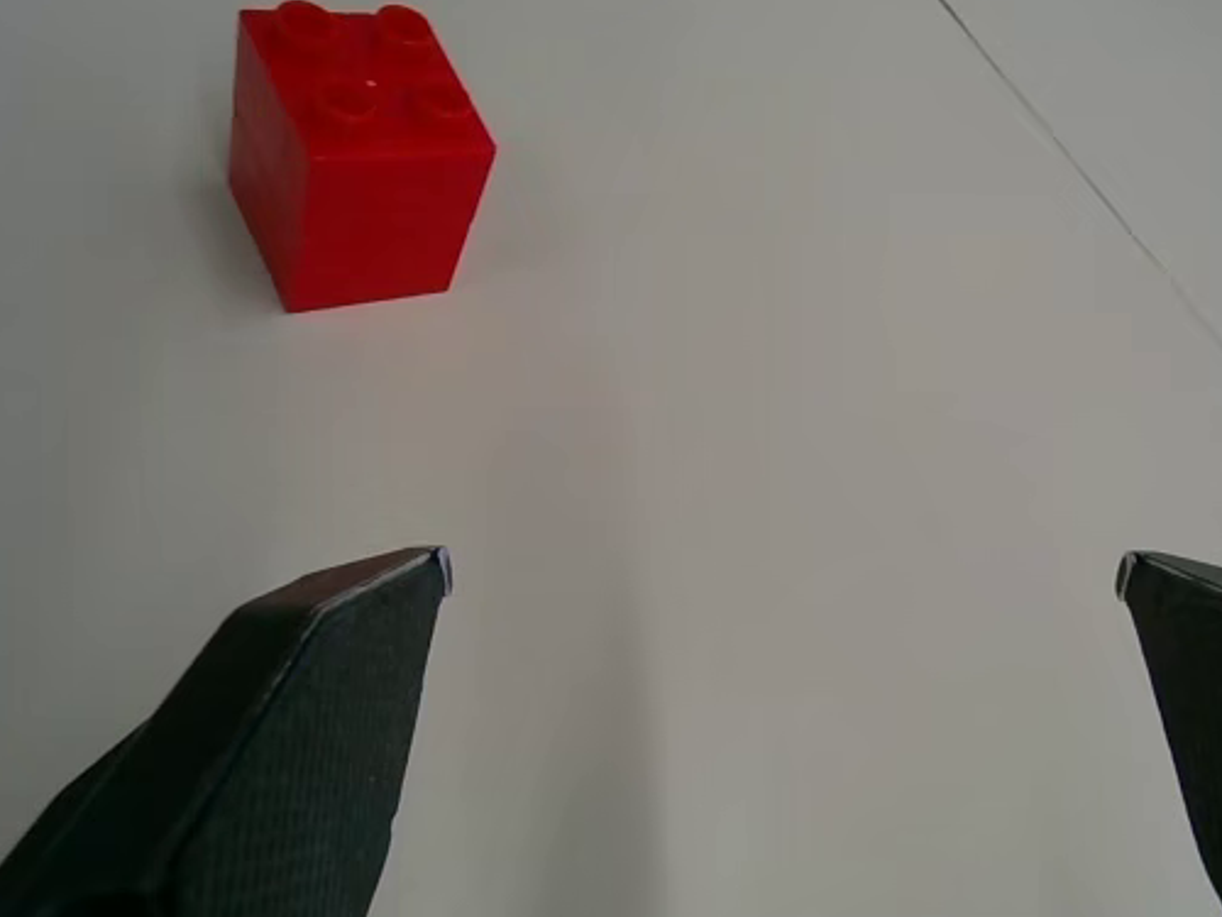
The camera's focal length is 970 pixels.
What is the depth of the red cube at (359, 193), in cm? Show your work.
Physical span: about 4.7 cm
Endpoints: (354, 305), (368, 14)
Span in the image = sqrt((368 - 354)^2 + (305 - 14)^2) = 291 px
Depth = focal length * physical span / span in the image = 970 * 4.7 / 291 = 15.7 cm
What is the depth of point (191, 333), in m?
0.161
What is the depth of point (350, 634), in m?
0.077
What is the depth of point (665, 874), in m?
0.147
